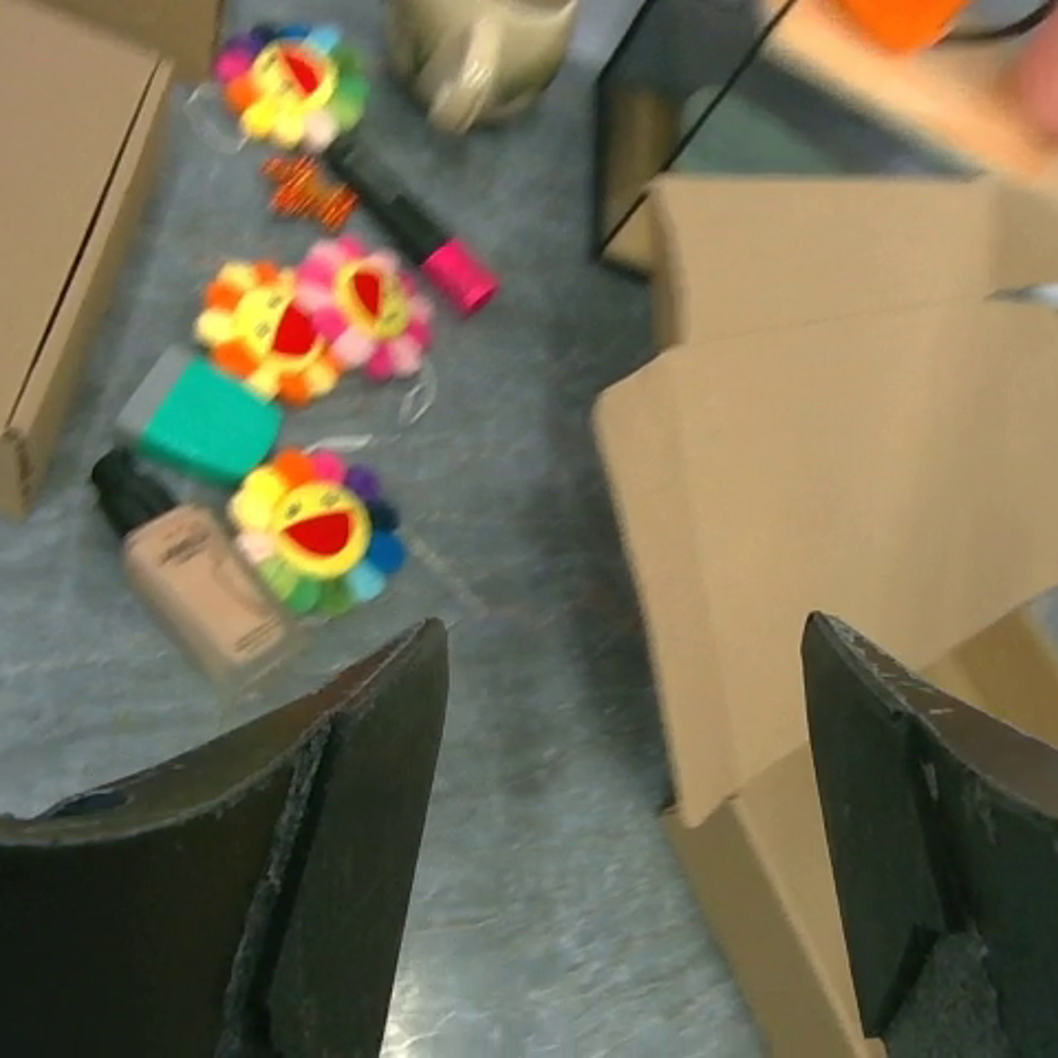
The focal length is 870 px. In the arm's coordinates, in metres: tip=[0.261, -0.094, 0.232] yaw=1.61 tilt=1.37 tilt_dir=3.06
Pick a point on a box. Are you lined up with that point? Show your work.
Box: at (36, 177)
Going straight down, the gripper lands at: (326, 813)
Gap right in the image: about -0.143 m
Gap up in the image: about 0.195 m
Image right, in the arm's axes = (cos(yaw), sin(yaw)) = (cos(1.61), sin(1.61)) = (-0.039, 0.999)
Image up, in the arm's axes = (-sin(yaw), cos(yaw)) = (-0.999, -0.039)
Move = gap right * image right + gap up * image up = -0.143 * (-0.039, 0.999) + 0.195 * (-0.999, -0.039) = (-0.189, -0.150) m
New position = tip + move = (0.261, -0.094) + (-0.189, -0.150) = (0.072, -0.244) m
Distance to move = sqrt((-0.189)^2 + (-0.150)^2) = 0.241 m
Lined up (within 0.02 m)? 0.241 >= 0.02, so no
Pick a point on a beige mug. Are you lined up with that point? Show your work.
Beige mug: at (477, 60)
Going straight down, the gripper lands at: (326, 813)
Gap right in the image: about 0.003 m
Gap up in the image: about 0.347 m
Image right, in the arm's axes = (cos(yaw), sin(yaw)) = (cos(1.61), sin(1.61)) = (-0.039, 0.999)
Image up, in the arm's axes = (-sin(yaw), cos(yaw)) = (-0.999, -0.039)
Move = gap right * image right + gap up * image up = 0.003 * (-0.039, 0.999) + 0.347 * (-0.999, -0.039) = (-0.347, -0.011) m
New position = tip + move = (0.261, -0.094) + (-0.347, -0.011) = (-0.086, -0.105) m
Distance to move = sqrt((-0.347)^2 + (-0.011)^2) = 0.347 m
Lined up (within 0.02 m)? 0.347 >= 0.02, so no
